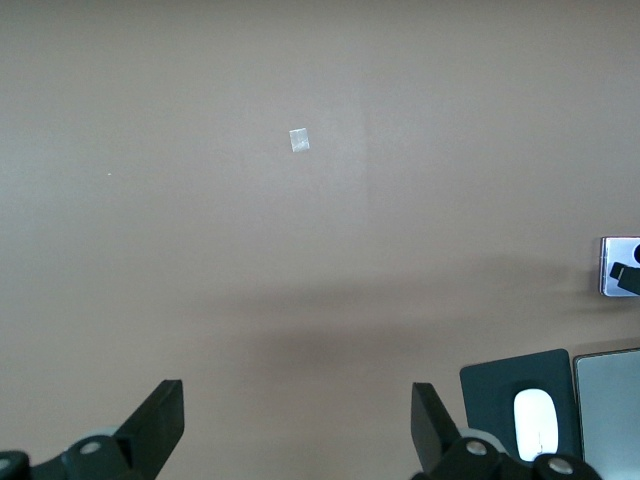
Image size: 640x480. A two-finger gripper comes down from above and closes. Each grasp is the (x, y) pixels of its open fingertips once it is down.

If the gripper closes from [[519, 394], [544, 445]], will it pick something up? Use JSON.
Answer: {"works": false, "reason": "finger_hits_object"}

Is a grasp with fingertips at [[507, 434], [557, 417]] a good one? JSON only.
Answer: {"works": true}

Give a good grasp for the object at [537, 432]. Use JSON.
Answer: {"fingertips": [[504, 422], [558, 413]]}

